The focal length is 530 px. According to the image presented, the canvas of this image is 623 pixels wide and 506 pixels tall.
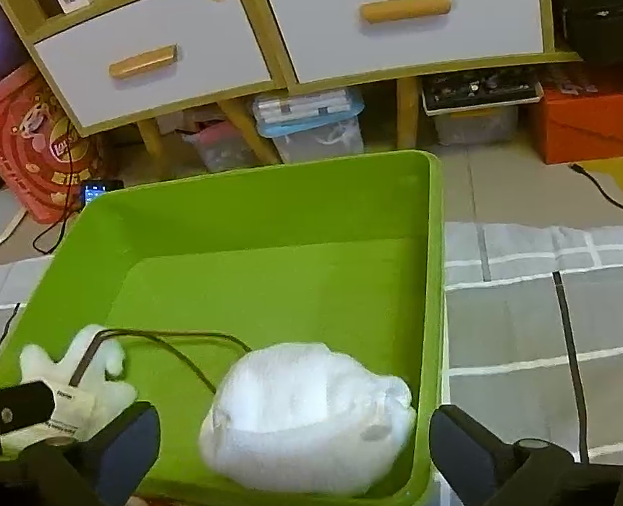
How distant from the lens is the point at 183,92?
32.06 inches

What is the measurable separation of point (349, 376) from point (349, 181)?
0.543 feet

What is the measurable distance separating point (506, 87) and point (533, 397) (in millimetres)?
615

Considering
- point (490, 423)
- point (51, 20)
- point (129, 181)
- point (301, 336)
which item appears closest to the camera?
point (490, 423)

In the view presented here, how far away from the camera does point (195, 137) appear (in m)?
0.974

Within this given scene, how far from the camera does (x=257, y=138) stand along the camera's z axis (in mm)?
909

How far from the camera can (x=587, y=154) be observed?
2.552 feet

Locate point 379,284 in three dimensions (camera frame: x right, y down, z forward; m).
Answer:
(0.042, 0.019, 0.330)

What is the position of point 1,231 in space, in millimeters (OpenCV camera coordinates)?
(-751, -63, 1161)

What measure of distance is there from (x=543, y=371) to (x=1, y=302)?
0.438 meters

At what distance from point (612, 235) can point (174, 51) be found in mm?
664

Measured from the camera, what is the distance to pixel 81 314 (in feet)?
1.159

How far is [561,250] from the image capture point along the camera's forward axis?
306 millimetres

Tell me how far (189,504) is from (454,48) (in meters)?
0.680

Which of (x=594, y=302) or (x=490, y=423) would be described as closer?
(x=490, y=423)

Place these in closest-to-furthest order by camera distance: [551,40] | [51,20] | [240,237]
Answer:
[240,237] → [551,40] → [51,20]

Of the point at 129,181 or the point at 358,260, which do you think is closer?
the point at 358,260

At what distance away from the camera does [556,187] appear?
2.532 ft

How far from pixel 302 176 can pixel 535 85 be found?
22.11 inches

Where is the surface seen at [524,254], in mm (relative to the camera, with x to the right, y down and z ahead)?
(131, 0, 314)

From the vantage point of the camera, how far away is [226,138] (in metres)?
0.974

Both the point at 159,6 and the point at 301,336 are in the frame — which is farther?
the point at 159,6

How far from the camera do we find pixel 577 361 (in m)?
0.255
